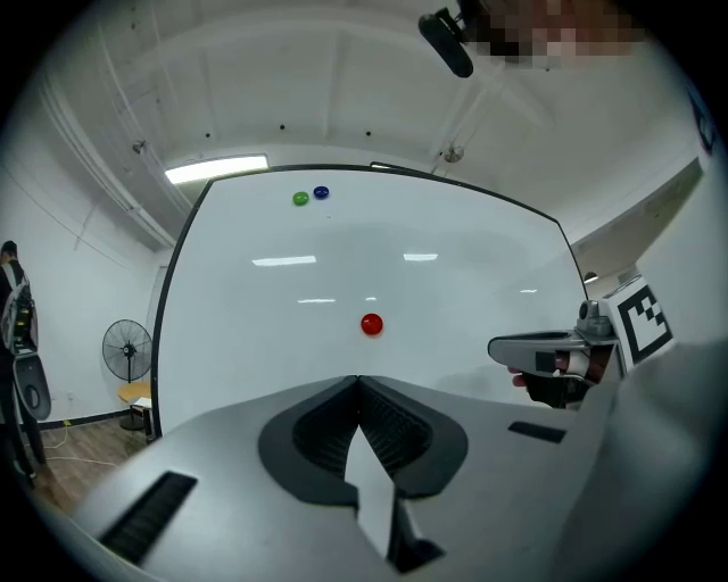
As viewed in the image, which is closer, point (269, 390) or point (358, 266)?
point (269, 390)

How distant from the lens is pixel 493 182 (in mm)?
1961

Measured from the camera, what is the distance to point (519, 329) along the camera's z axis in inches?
10.28

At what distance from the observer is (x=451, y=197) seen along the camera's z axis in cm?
35.0

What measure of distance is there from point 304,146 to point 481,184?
254.9cm

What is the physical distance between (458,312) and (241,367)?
1.094 feet

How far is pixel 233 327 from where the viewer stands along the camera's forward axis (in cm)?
20.8

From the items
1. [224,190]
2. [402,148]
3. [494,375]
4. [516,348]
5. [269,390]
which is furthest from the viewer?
[402,148]

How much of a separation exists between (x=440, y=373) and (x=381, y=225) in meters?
0.26

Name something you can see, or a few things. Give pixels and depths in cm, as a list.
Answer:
- green magnet (302, 198): 28.5 cm
- red magnet (372, 325): 23.0 cm

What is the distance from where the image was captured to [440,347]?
0.23m

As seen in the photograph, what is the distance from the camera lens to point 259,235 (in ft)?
0.85

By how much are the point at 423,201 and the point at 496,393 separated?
38.9cm

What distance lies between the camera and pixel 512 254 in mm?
321

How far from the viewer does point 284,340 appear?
0.699 ft

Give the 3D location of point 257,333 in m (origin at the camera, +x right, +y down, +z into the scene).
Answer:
(-0.145, 0.060, 0.211)

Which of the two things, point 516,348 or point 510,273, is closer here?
point 516,348

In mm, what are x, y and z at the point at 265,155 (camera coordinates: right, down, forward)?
(-873, -1209, 1176)
